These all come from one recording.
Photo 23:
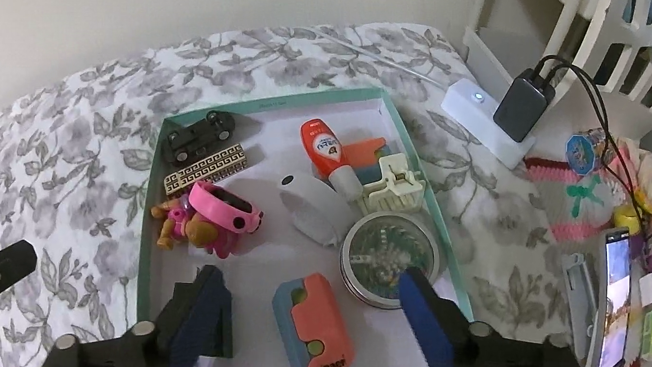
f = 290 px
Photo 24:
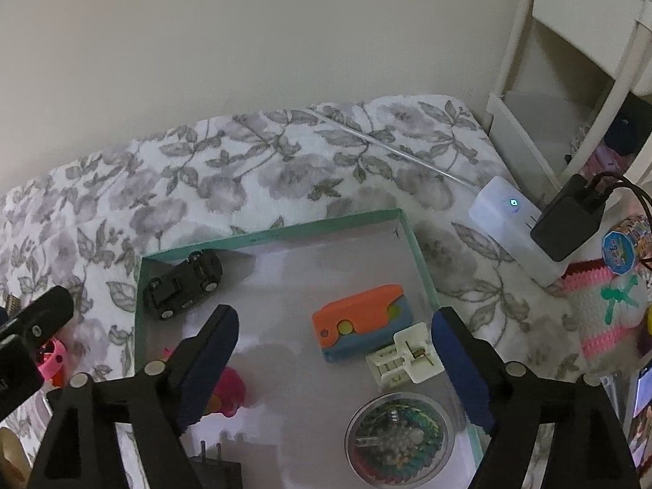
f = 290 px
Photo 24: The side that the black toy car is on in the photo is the left.
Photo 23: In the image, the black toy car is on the left.
